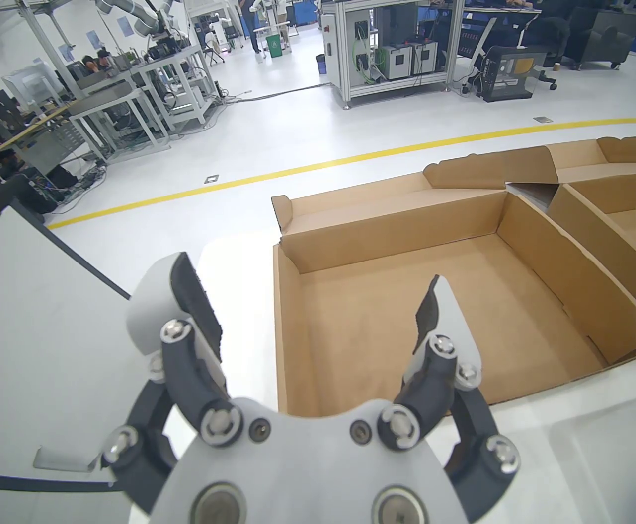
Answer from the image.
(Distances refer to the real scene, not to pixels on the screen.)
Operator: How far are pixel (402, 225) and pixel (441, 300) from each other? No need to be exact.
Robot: 24 centimetres
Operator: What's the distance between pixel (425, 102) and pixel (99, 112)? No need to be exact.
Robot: 415 centimetres
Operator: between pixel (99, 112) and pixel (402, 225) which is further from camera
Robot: pixel (99, 112)
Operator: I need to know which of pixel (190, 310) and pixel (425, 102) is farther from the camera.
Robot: pixel (425, 102)
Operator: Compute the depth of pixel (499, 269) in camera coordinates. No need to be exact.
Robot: 30 centimetres
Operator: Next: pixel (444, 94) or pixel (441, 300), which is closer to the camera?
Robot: pixel (441, 300)
